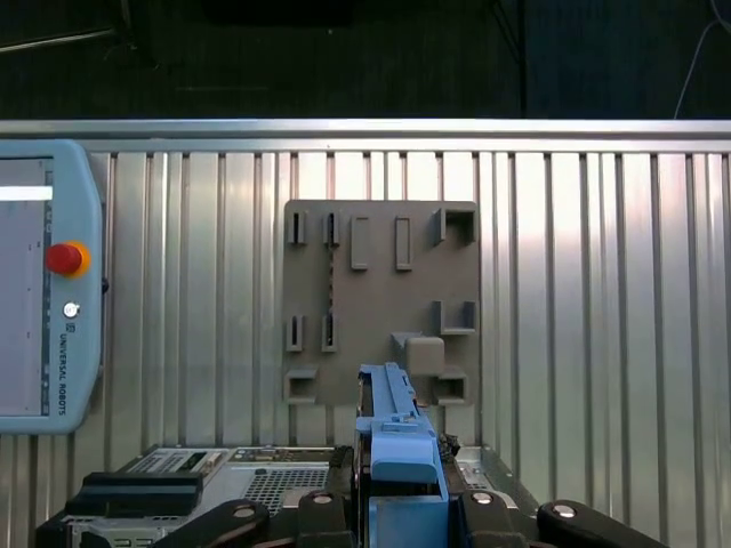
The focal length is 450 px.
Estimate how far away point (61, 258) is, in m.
0.423
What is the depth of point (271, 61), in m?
1.324
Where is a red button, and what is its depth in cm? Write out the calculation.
Location: (64, 259)
Opposite edges: (63, 243), (63, 274)
Apparent span = 274 − 243 = 31 px
Real span ≈ 2.9 cm
Distance = focal length × real span / apparent span = 450 × 2.9 / 31 = 42.1 cm
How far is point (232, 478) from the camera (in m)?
0.392
